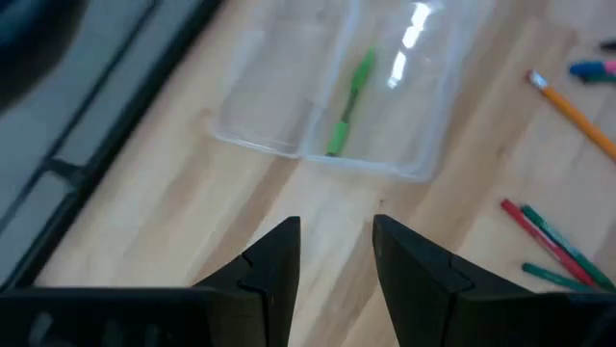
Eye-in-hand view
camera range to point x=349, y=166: 0.32 m
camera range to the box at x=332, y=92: 0.35 m
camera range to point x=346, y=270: 0.30 m
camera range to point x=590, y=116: 0.27 m
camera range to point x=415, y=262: 0.07 m
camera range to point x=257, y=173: 0.35 m
